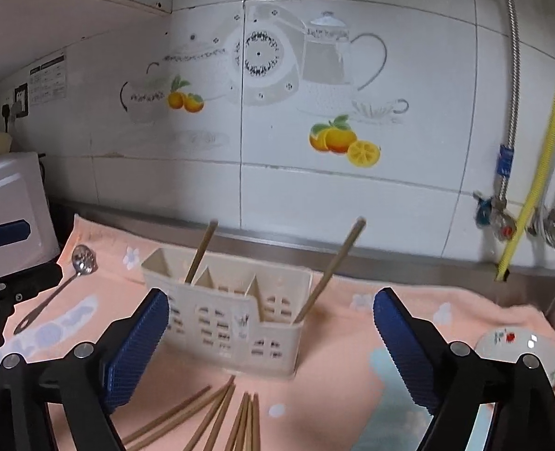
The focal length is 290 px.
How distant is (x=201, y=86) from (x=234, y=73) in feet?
0.18

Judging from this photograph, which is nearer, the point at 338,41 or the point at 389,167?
the point at 338,41

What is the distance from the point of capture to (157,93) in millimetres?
397

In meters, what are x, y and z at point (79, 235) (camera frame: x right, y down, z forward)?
(-0.420, 0.025, 0.502)

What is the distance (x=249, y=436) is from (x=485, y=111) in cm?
50.8

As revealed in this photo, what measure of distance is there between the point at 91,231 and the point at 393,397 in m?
0.60

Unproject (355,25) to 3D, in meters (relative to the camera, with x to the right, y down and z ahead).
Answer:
(0.105, -0.259, 0.297)

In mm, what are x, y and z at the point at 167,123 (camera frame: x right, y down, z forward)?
(-176, -163, 415)

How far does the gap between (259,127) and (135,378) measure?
366mm

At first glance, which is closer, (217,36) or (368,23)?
(368,23)

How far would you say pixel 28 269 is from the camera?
130mm

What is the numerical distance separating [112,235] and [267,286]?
0.35 metres

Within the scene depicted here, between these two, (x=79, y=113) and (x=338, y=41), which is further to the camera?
(x=79, y=113)

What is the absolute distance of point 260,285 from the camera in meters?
0.34

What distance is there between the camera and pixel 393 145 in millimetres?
356

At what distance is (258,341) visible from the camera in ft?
1.00

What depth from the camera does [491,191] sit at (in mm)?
340

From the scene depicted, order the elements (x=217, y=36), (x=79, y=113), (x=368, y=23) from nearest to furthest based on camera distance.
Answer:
(x=368, y=23), (x=217, y=36), (x=79, y=113)

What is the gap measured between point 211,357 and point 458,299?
38.2cm

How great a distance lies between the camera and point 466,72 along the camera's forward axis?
284mm

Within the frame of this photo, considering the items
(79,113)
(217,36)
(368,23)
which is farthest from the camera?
(79,113)

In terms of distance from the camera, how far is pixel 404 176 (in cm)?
36.9

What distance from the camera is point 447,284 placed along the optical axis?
0.39 m
